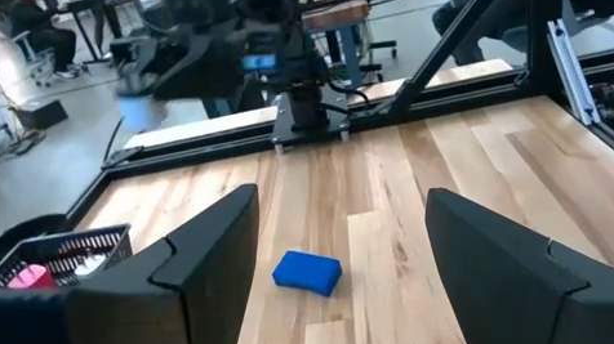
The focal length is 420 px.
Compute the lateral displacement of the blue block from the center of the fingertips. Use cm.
The arm's lateral step to align the jaws with the blue block is 0.9cm left.
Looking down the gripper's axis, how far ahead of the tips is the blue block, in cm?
Looking down the gripper's axis, the fingertips are behind the blue block by 24.1cm.
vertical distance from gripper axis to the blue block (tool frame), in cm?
To line the gripper up with the blue block in its own frame, it must move 20.4cm down.
